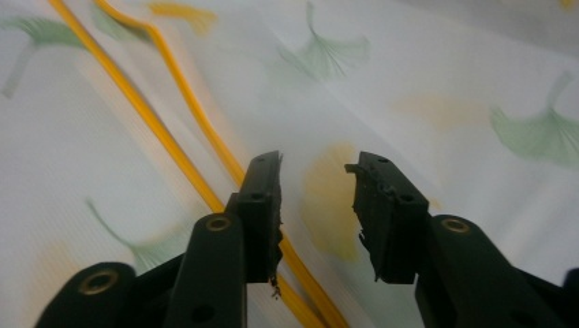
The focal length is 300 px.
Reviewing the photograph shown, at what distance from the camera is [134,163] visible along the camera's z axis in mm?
145

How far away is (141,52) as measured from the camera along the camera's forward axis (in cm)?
17.8

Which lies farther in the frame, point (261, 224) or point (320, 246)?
point (320, 246)

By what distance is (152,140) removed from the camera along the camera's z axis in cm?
15.2

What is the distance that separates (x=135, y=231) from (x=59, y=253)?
0.031 metres

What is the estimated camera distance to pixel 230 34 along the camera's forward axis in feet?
0.600

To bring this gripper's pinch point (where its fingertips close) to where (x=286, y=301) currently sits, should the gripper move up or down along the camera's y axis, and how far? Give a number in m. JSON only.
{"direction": "down", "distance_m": 0.051}

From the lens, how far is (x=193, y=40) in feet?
0.593

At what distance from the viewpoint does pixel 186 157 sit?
14.9cm

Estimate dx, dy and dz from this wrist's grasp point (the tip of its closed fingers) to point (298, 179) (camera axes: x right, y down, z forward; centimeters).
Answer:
(-0.4, 0.1, 3.4)

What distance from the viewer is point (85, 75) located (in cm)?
16.9

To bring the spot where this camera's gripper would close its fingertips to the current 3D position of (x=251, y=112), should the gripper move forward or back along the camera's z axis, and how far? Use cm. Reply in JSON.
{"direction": "forward", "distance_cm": 4.7}

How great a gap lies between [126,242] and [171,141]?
0.053 meters

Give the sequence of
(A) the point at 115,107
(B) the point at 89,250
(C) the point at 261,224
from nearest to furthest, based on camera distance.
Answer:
(C) the point at 261,224, (B) the point at 89,250, (A) the point at 115,107

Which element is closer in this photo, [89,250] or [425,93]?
[89,250]

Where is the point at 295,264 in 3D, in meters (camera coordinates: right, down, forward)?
(0.003, 0.044, 0.130)

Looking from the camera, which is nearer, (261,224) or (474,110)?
(261,224)

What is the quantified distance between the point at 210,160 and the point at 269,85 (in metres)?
0.054

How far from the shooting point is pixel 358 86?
6.69 inches

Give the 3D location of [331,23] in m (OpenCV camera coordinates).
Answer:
(0.027, -0.090, 0.190)

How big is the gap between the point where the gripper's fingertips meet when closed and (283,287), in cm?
4.9

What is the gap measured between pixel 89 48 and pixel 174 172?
0.336ft

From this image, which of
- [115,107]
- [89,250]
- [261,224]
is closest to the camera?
[261,224]

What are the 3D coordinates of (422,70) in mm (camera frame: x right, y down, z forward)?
(81, -57, 179)

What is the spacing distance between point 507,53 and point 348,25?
0.103 metres

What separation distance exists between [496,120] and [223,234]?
0.170 m

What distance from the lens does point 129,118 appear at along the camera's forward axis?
157mm
